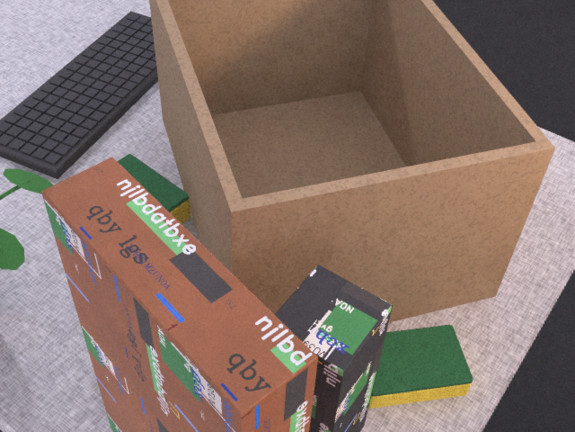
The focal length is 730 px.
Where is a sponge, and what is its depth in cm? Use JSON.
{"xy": [420, 367], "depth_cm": 71.2}
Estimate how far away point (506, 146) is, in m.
0.709
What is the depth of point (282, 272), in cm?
66.2
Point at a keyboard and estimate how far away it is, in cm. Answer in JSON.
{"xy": [82, 99], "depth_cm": 100.0}
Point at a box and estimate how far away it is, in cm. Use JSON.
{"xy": [171, 318], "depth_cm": 39.4}
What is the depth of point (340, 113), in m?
1.021
